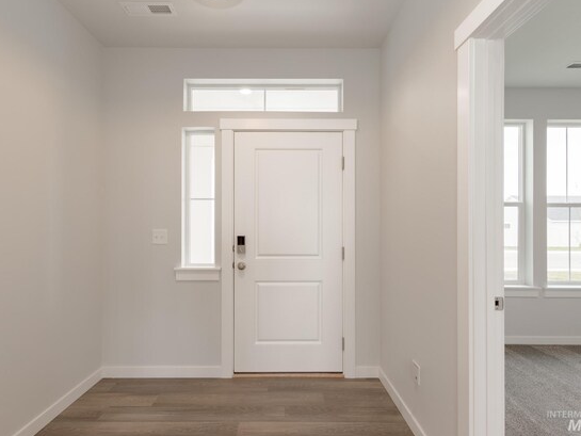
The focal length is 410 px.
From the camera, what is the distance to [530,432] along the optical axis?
8.22ft

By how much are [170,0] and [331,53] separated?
1.36 metres

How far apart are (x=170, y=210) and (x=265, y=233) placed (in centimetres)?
82

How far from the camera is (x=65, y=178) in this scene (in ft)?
9.14

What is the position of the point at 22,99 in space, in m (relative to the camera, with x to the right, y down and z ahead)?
(-1.57, -0.69, 2.36)

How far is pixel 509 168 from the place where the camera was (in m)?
4.45

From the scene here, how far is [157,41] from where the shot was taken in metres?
3.26

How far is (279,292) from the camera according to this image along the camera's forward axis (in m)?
3.40

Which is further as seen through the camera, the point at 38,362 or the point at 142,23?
the point at 142,23

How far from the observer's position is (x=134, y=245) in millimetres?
3340

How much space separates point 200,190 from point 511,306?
3.43 meters

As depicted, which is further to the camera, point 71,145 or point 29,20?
point 71,145

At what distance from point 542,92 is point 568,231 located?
1540 mm

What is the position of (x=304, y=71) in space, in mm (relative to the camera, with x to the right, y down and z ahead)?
(115, -1221, 3406)

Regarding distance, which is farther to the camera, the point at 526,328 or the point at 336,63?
the point at 526,328

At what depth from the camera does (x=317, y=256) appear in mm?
3411

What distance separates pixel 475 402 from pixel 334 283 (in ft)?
5.72

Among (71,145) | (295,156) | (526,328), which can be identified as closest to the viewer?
(71,145)

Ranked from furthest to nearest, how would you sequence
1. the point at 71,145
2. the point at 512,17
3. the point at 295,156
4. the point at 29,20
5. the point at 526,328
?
the point at 526,328 → the point at 295,156 → the point at 71,145 → the point at 29,20 → the point at 512,17

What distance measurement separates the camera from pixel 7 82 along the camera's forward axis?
7.31 ft

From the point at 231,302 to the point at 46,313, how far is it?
4.37 ft

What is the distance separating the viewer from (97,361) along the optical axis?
3.25 metres

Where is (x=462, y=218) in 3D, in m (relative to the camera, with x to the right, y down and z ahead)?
(0.77, 0.00, 1.82)
